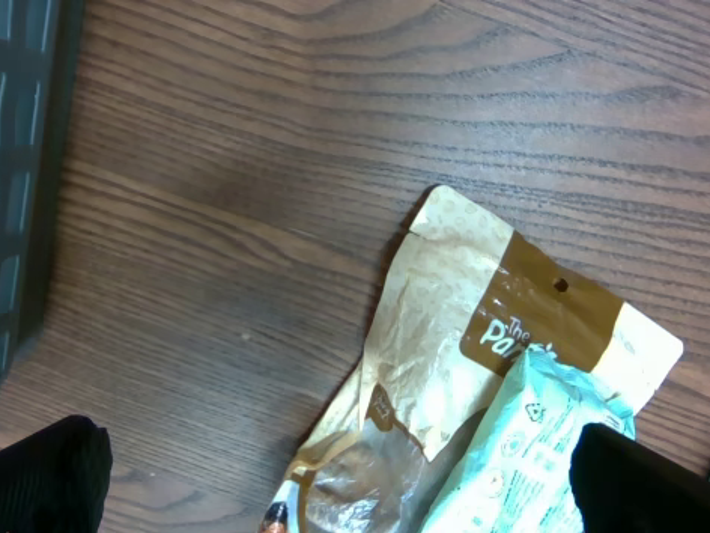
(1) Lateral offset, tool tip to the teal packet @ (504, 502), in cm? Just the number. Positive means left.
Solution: -7.6
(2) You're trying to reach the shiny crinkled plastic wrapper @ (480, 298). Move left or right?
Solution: right
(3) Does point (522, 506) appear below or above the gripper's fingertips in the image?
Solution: below
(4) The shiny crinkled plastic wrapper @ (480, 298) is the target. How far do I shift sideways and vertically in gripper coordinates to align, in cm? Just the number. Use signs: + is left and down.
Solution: -6.7, 3.5
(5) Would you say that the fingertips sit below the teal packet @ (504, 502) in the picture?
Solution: no
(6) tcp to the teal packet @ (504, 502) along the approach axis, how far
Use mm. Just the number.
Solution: 77
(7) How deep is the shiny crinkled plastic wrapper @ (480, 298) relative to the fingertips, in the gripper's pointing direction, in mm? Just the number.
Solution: 121
